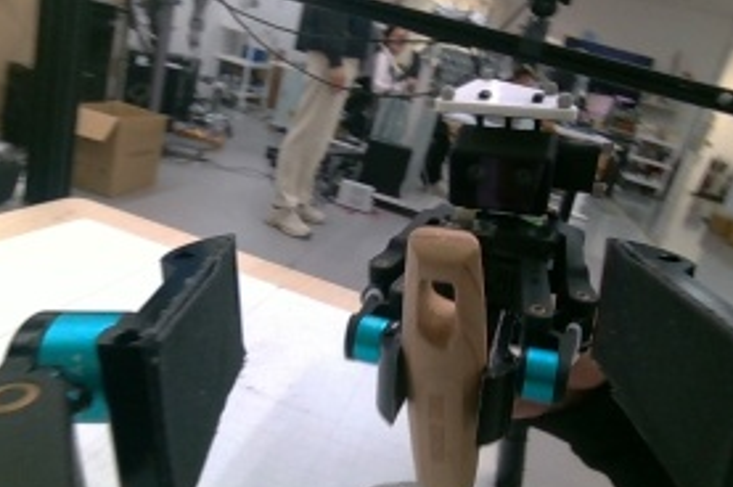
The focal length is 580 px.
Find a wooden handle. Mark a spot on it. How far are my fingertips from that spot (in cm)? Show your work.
Where the fingertips would meet: pixel (411, 286), depth: about 11.4 cm
Wooden handle: pixel (443, 321), depth: about 13.4 cm
Forward = object depth - fingertip depth = 13.4 - 11.4 = 2.0 cm
Right of the fingertips: about 0.9 cm
Down from the fingertips: about 1.0 cm
Total distance = sqrt(forward^2 + right^2 + down^2) = sqrt(2.0^2 + 0.9^2 + 1.0^2) = 2.4 cm
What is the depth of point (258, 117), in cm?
521.5
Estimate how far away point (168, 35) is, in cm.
339.1
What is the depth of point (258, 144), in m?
4.401
